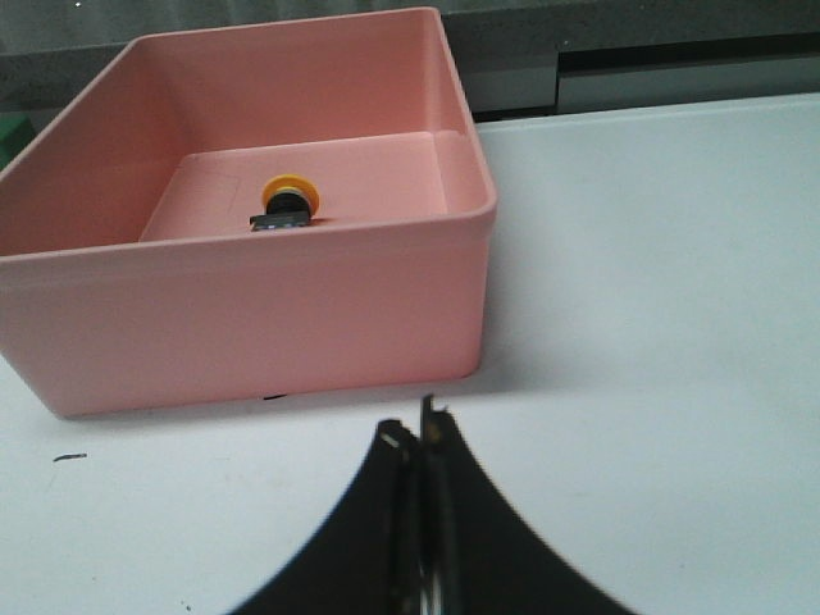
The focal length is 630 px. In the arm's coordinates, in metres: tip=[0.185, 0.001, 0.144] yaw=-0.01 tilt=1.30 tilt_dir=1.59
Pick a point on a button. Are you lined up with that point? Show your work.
Button: pixel (287, 205)
Spot straight below the gripper: below the image
Offset right in the image ≈ -0.090 m
Offset up in the image ≈ 0.285 m
Image right, in the arm's axes = (cos(yaw), sin(yaw)) = (cos(-0.01), sin(-0.01)) = (1.000, -0.010)
Image up, in the arm's axes = (-sin(yaw), cos(yaw)) = (0.010, 1.000)
Move = offset right × image right + offset up × image up = -0.090 × (1.000, -0.010) + 0.285 × (0.010, 1.000) = (-0.087, 0.286) m
New position = tip + move = (0.185, 0.001) + (-0.087, 0.286) = (0.098, 0.287) m
Distance to move = √((-0.087)² + 0.286²) = 0.299 m
Lined up (within 0.02 m)? 0.299 ≥ 0.02, so no
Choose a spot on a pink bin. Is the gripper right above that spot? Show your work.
Pink bin: pixel (256, 308)
Spot straight below the gripper: below the image
Offset right in the image ≈ -0.075 m
Offset up in the image ≈ 0.143 m
Image right, in the arm's axes = (cos(yaw), sin(yaw)) = (cos(-0.01), sin(-0.01)) = (1.000, -0.010)
Image up, in the arm's axes = (-sin(yaw), cos(yaw)) = (0.010, 1.000)
Move = offset right × image right + offset up × image up = -0.075 × (1.000, -0.010) + 0.143 × (0.010, 1.000) = (-0.074, 0.144) m
New position = tip + move = (0.185, 0.001) + (-0.074, 0.144) = (0.111, 0.145) m
Distance to move = √((-0.074)² + 0.144²) = 0.162 m
Lined up (within 0.02 m)? 0.162 ≥ 0.02, so no
